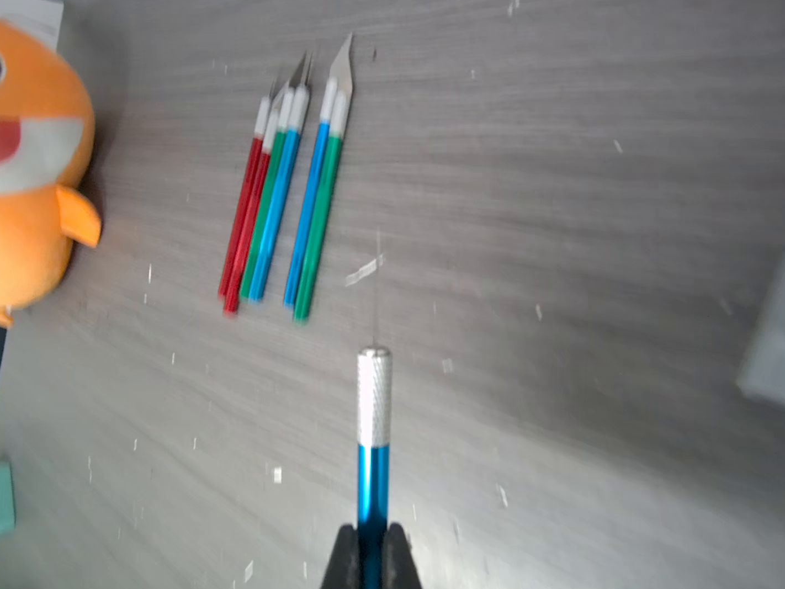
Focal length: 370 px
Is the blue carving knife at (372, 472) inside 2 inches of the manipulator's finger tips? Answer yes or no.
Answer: yes
